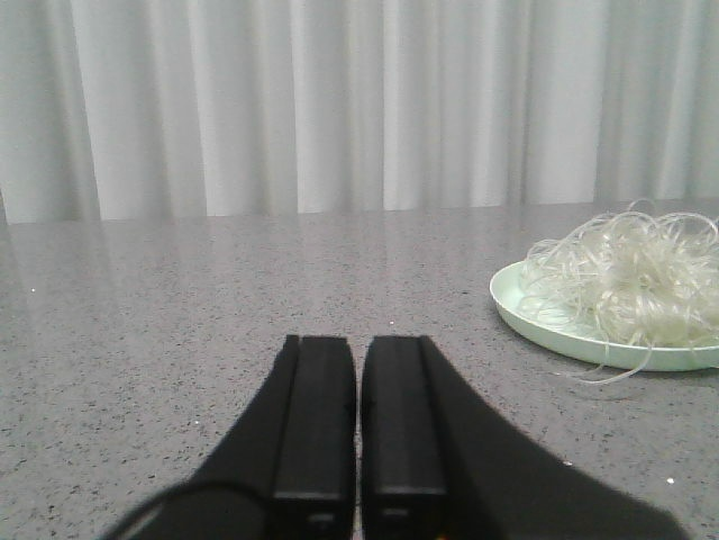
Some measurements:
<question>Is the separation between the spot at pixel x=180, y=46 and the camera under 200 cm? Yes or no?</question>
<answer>yes</answer>
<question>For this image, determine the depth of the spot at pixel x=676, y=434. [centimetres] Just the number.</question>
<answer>28.0</answer>
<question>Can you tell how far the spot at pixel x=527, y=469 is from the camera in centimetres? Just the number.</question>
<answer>7.0</answer>
